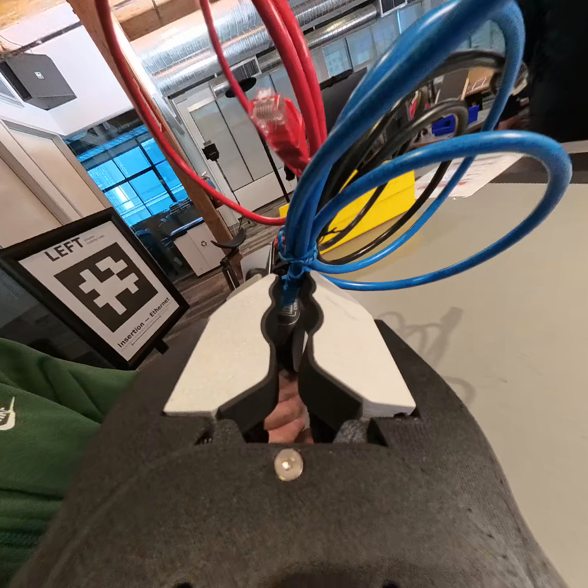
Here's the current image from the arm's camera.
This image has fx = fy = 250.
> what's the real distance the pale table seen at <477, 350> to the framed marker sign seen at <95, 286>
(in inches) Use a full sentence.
The straight-line distance between the pale table seen at <477, 350> and the framed marker sign seen at <95, 286> is 26.1 inches.
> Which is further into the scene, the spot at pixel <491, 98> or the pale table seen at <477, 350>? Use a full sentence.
Between the spot at pixel <491, 98> and the pale table seen at <477, 350>, the object deeper in the scene is the spot at pixel <491, 98>.
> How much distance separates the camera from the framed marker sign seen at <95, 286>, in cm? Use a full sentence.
The z-distance from the camera to the framed marker sign seen at <95, 286> is 52.2 centimeters.
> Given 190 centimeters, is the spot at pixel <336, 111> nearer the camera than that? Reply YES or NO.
NO
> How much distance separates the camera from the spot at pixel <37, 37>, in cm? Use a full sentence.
The spot at pixel <37, 37> appears at a camera distance of 268.0 centimeters.
